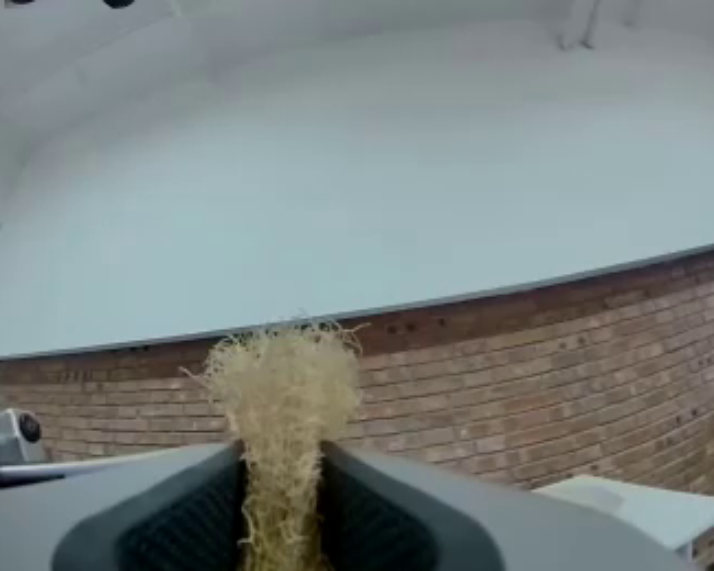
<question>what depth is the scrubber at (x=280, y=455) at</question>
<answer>The depth is 8.8 cm.</answer>
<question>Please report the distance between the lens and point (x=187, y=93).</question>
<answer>About 167.9 cm.</answer>
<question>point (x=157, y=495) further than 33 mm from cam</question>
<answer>yes</answer>
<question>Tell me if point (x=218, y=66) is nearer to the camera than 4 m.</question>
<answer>yes</answer>
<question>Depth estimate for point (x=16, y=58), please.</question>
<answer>It's roughly 111.3 cm from the lens.</answer>
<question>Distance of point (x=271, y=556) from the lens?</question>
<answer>8.3 cm, roughly.</answer>
